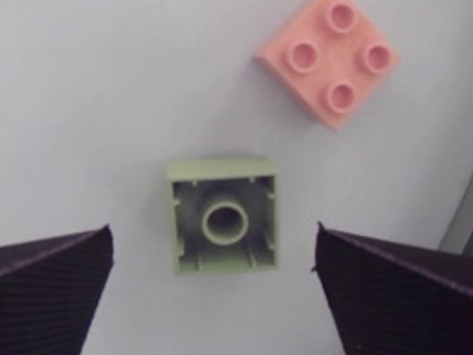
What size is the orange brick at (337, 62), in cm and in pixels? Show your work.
True size ≈ 3.2 cm
Opposite edges: (292, 17), (370, 95)
Size in the image = √((370 − 292)² + (95 − 17)²) = 110 px
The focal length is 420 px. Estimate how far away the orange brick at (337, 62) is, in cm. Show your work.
Depth = focal length × true size ÷ size in the image = 420 × 3.2 ÷ 110 = 12.2 cm
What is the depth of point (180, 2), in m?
0.129
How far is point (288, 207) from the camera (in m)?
0.143
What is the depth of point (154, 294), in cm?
14.6
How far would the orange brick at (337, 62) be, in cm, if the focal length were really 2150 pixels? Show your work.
Depth = focal length × true size ÷ size in the image = 2150 × 3.2 ÷ 110 = 62.5 cm
